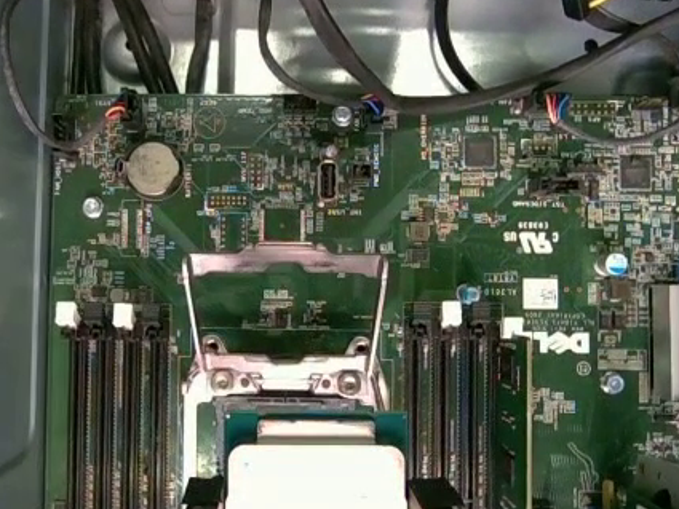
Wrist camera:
- estimated depth of the cpu cover located at 286,256: 235 millimeters
- spatial distance pixel 575,158 to the cpu cover located at 286,256: 115 millimeters
- camera range to pixel 5,16: 194 millimeters
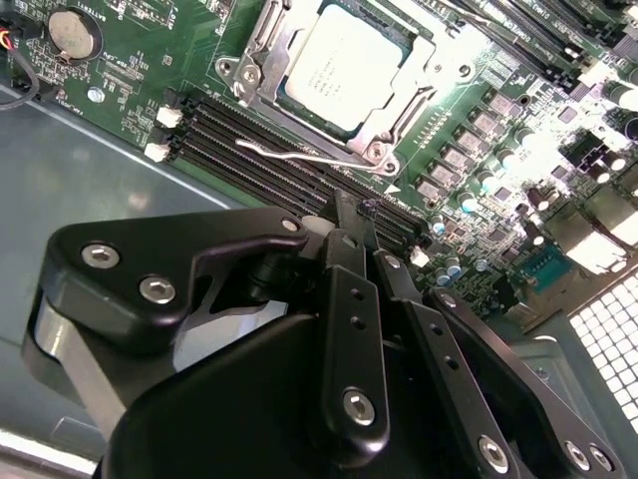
- estimated depth of the cpu cover located at 299,40: 169 millimeters
- spatial distance the cpu cover located at 299,40 to the green motherboard located at 130,60: 84 millimeters
- camera range to pixel 171,246: 82 millimeters
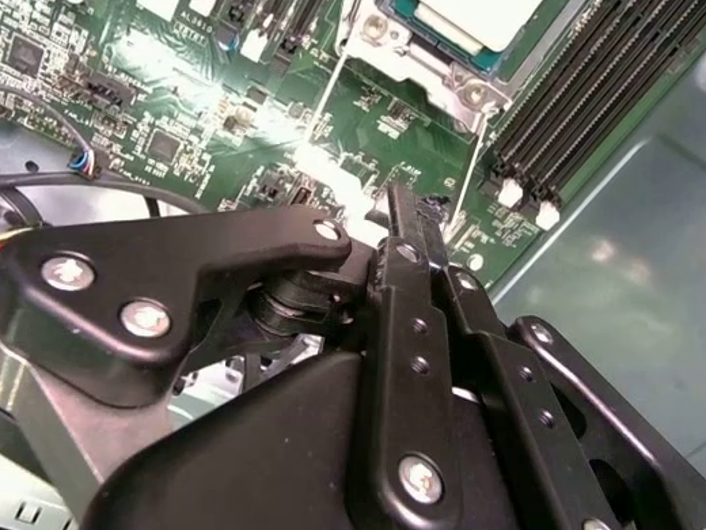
- estimated depth of pixel 87,75: 207 millimeters
- spatial distance pixel 102,343 to the cpu cover located at 437,75: 170 millimeters
- camera range to pixel 102,343: 64 millimeters
